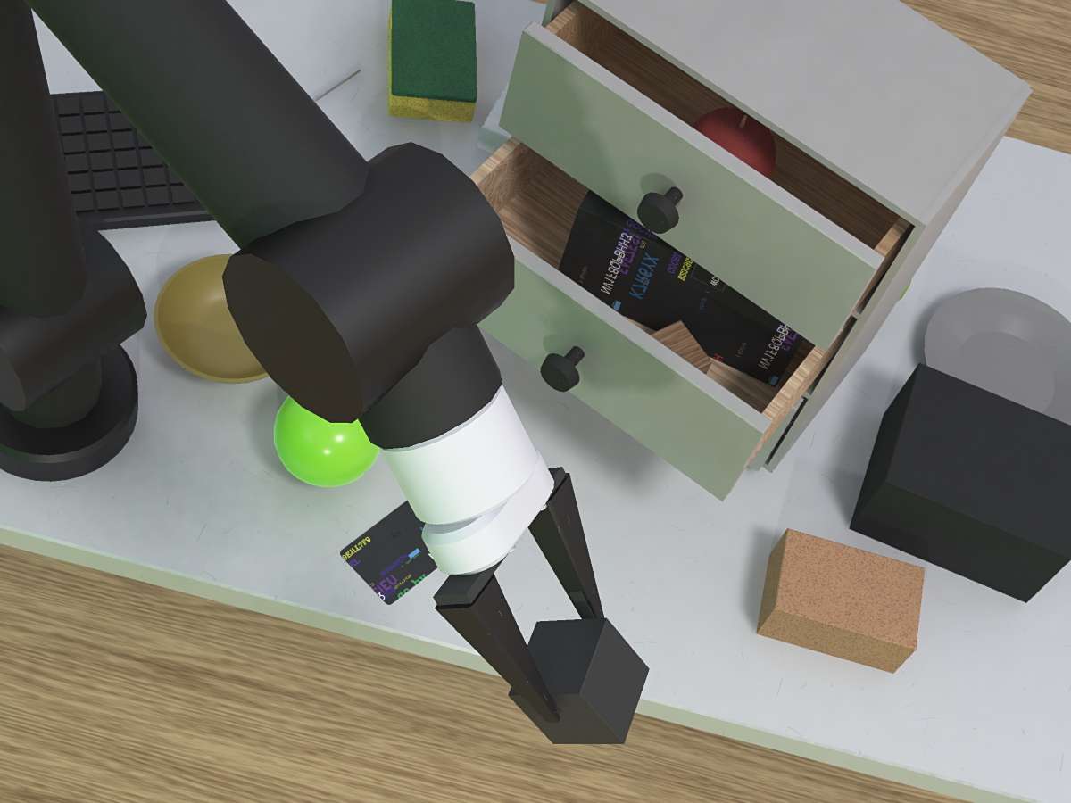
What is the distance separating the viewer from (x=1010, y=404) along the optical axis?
51.32 inches

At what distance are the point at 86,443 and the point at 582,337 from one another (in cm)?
35.4

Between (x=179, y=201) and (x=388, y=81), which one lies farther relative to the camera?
(x=388, y=81)

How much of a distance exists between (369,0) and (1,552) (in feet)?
3.26

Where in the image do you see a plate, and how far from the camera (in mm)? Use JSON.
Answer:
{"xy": [1005, 348], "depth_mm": 1428}

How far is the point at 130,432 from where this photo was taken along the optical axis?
1.24 m

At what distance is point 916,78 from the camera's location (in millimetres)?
1122

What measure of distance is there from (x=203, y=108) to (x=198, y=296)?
54.9 cm

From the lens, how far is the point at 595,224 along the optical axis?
46.12 inches

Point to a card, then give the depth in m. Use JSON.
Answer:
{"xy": [392, 554], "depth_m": 1.233}

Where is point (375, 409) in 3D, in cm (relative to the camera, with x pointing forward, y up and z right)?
(79.4, -0.3, -7.4)

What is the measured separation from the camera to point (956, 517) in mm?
1252

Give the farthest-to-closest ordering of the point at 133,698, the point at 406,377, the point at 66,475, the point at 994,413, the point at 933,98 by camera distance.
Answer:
1. the point at 133,698
2. the point at 994,413
3. the point at 66,475
4. the point at 933,98
5. the point at 406,377

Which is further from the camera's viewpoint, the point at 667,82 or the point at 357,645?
the point at 357,645

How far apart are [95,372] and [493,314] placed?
0.28 m

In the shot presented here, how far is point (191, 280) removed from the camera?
4.250 ft

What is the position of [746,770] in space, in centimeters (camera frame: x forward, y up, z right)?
(218.6, -46.8, 26.8)

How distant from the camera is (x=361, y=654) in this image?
217.2 centimetres

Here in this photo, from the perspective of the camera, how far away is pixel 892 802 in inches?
86.63
